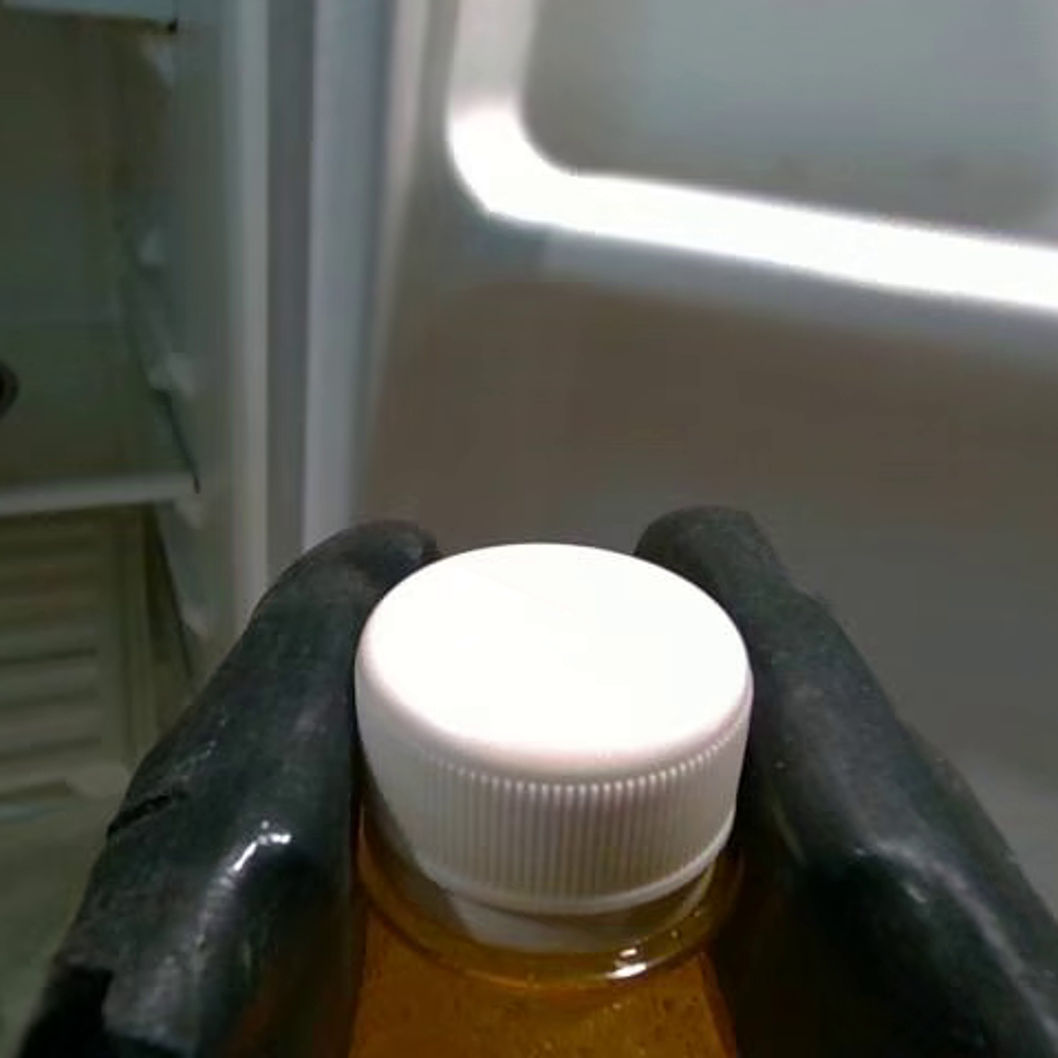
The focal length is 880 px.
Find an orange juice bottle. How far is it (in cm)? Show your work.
Position in the image: (554, 693)
Edges: (367, 800), (733, 804)
Apparent size = sqrt((733 - 367)^2 + (804 - 800)^2) = 366 px
Actual size: about 2.6 cm
Depth = focal length * actual size / apparent size = 880 * 2.6 / 366 = 6.3 cm
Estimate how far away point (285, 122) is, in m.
0.212
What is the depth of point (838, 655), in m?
0.068
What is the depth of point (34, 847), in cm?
46.0
